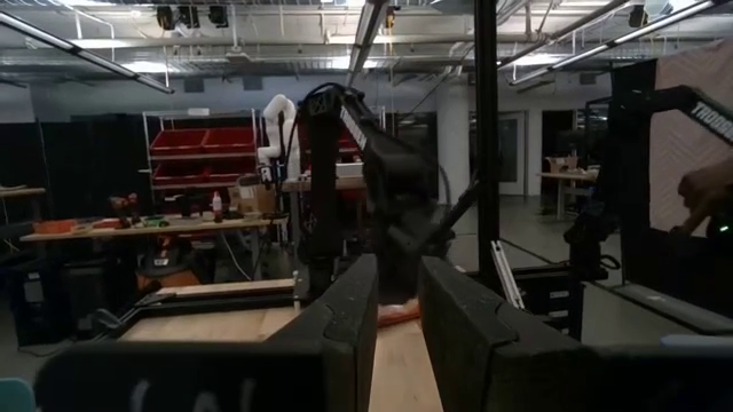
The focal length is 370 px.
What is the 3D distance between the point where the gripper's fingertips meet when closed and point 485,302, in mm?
39

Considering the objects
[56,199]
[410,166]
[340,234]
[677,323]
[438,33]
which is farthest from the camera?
[438,33]

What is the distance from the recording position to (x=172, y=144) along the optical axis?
3.489 m

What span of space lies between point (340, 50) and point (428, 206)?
4533 mm

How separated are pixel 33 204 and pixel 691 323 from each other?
5133 mm

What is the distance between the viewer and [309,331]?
62mm

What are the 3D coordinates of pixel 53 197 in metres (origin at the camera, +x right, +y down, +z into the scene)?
(-2.924, -0.112, 3.394)

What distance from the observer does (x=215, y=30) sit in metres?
4.126

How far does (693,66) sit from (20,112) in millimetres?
6399

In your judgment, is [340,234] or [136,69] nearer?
[340,234]

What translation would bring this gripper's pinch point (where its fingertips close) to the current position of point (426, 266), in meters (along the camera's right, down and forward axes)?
(0.005, -0.004, -0.013)

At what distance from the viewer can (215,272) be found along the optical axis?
9.879ft

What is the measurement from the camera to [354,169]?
8.393 ft

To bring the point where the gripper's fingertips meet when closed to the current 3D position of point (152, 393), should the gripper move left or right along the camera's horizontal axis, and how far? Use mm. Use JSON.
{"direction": "left", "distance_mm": 31}

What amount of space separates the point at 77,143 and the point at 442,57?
405.2 centimetres

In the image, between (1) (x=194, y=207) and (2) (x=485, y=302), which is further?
(1) (x=194, y=207)

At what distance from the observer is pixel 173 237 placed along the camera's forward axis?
2.794m

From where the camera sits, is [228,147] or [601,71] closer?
[228,147]

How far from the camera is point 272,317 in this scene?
708 mm

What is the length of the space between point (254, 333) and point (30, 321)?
2.668 m

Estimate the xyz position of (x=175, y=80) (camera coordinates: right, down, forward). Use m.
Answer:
(-2.426, -1.619, 4.620)

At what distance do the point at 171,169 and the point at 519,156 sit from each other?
402.2 centimetres

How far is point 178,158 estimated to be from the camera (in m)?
3.480

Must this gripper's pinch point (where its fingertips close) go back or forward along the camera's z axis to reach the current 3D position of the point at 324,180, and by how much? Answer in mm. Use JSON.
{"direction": "forward", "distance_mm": 603}

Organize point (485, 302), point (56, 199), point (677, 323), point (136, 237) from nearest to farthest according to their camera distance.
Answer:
1. point (485, 302)
2. point (677, 323)
3. point (136, 237)
4. point (56, 199)

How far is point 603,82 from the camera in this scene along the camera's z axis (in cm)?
477.5

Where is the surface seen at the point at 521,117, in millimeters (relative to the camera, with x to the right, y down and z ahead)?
(1955, -1182, 4731)
